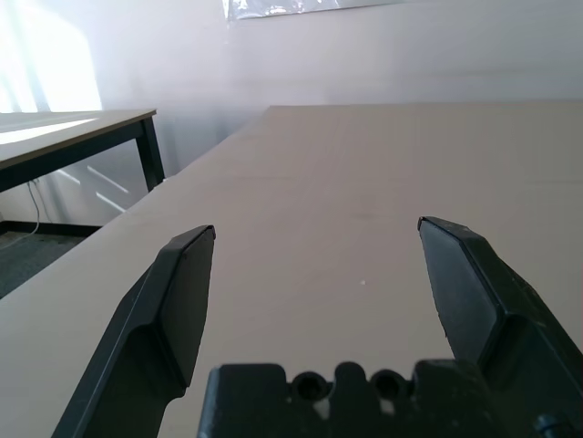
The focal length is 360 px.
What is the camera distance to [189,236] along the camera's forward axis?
110mm

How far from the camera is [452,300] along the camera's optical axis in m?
0.098

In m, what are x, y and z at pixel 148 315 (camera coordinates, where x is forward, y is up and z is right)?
(0.077, -0.020, -0.031)

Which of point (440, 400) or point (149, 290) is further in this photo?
point (149, 290)

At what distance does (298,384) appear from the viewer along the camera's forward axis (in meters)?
0.060

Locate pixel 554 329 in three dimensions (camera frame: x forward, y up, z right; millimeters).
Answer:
(70, -21, 52)

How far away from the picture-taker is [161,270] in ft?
0.298

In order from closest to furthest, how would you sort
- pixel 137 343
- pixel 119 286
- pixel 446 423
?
pixel 446 423, pixel 137 343, pixel 119 286

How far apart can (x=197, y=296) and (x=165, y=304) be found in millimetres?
23

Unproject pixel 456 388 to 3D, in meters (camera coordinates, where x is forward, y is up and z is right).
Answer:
(0.057, -0.027, 0.026)

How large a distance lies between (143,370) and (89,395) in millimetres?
14

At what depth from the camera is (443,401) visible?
0.055m

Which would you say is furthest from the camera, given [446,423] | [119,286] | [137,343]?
[119,286]

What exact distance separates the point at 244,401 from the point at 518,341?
0.190 ft

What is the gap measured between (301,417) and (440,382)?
23 millimetres

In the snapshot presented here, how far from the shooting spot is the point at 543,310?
7.4 centimetres

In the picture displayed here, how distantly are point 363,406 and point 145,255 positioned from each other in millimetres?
289

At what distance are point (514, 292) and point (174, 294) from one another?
0.078 m

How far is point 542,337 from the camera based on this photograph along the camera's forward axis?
0.069m

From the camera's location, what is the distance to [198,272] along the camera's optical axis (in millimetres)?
106

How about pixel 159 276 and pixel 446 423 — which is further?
pixel 159 276

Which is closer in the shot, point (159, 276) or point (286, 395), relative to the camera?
point (286, 395)

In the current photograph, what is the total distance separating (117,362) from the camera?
68mm
